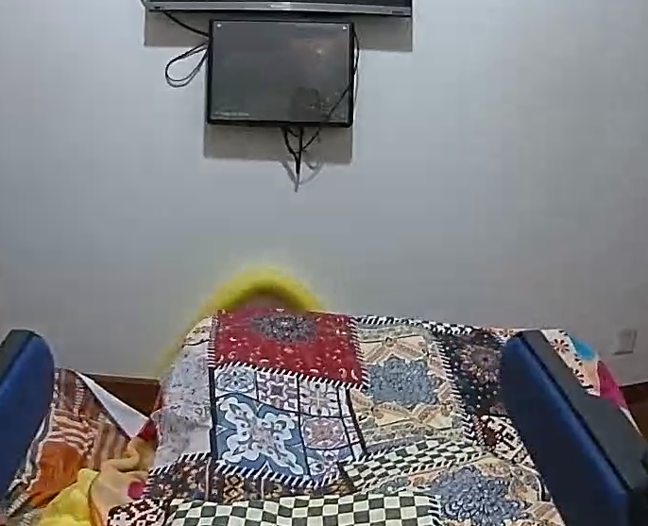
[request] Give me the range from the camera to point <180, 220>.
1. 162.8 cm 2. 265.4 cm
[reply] 1
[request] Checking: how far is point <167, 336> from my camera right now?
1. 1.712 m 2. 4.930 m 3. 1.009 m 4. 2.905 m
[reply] 1
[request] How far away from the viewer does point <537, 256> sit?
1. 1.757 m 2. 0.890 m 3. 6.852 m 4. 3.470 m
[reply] 1
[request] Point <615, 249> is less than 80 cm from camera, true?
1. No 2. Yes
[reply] 1
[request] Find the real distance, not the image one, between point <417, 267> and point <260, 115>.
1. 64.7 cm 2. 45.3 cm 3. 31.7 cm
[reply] 1
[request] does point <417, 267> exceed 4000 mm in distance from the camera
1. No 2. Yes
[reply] 1
